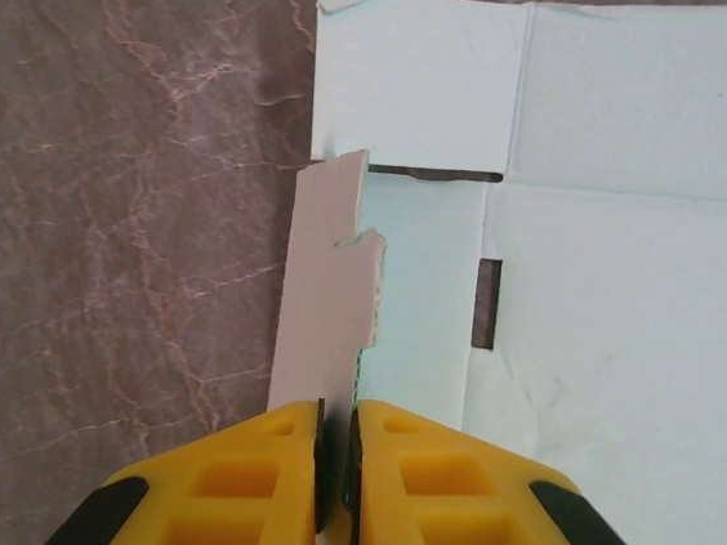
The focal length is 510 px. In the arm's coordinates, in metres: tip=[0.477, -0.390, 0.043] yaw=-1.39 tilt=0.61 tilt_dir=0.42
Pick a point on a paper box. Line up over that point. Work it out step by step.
Paper box: pixel (609, 249)
Going straight down, the gripper lands at: (355, 400)
Error right in the image ≈ 0.057 m
Error up in the image ≈ 0.033 m
Image right, in the arm's axes = (cos(yaw), sin(yaw)) = (cos(-1.39), sin(-1.39)) = (0.180, -0.984)
Image up, in the arm's axes = (-sin(yaw), cos(yaw)) = (0.984, 0.180)
Move = error right × image right + error up × image up = 0.057 × (0.180, -0.984) + 0.033 × (0.984, 0.180) = (0.043, -0.050) m
New position = tip + move = (0.477, -0.390) + (0.043, -0.050) = (0.520, -0.440) m
Length of the move = √(0.043² + (-0.050)²) = 0.066 m
Lined up before moving (within 0.02 m)? 0.066 ≥ 0.02, so no
